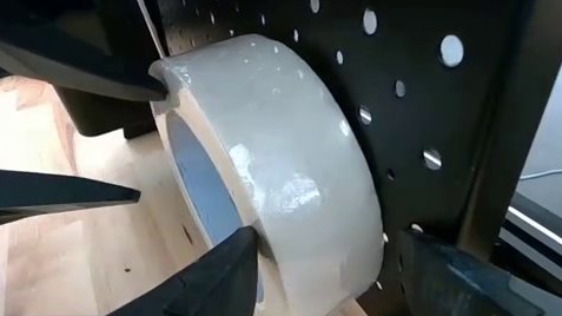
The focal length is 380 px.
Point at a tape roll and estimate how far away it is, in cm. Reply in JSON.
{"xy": [271, 168], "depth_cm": 10.6}
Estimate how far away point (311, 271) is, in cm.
11.1
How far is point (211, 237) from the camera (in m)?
0.194
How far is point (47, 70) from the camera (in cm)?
12.6
